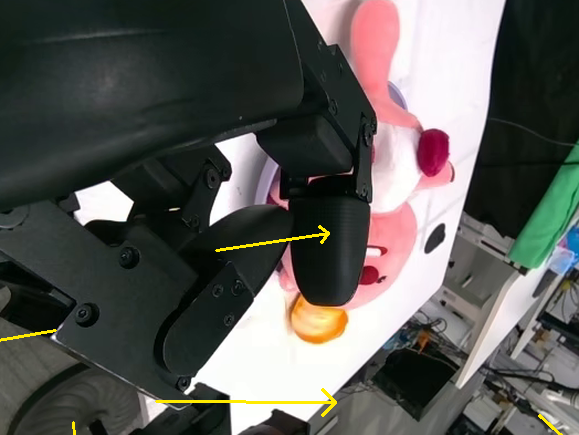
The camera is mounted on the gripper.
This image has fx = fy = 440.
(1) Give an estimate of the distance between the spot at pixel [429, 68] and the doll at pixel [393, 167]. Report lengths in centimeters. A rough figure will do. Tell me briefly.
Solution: About 22 centimeters.
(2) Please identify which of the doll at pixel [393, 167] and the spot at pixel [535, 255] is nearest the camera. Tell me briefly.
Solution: The doll at pixel [393, 167] is closest.
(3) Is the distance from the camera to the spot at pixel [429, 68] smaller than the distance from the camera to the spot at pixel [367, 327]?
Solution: Yes.
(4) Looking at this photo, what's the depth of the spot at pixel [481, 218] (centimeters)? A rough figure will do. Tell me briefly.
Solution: Depth: 106 centimeters.
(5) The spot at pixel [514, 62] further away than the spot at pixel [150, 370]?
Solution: Yes.
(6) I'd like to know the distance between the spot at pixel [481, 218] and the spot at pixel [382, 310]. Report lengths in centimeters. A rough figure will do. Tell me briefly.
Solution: Just about 49 centimeters.
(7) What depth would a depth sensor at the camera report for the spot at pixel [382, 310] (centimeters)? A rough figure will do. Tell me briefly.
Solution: 72 centimeters or so.
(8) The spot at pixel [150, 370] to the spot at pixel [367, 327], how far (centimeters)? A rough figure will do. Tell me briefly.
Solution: I'd say 65 centimeters.
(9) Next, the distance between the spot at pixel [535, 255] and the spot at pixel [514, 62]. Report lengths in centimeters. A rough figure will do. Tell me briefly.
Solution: Around 45 centimeters.
